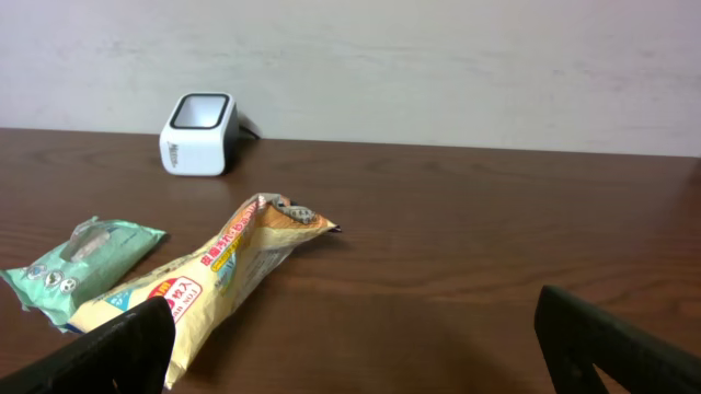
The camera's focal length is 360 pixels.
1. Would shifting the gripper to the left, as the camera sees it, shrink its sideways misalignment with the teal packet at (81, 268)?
Yes
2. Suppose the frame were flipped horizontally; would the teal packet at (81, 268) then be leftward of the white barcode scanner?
No
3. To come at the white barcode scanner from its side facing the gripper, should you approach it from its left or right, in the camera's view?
Right
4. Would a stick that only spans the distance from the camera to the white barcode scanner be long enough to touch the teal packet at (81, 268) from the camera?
Yes
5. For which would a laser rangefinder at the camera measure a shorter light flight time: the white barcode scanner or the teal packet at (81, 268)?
The teal packet
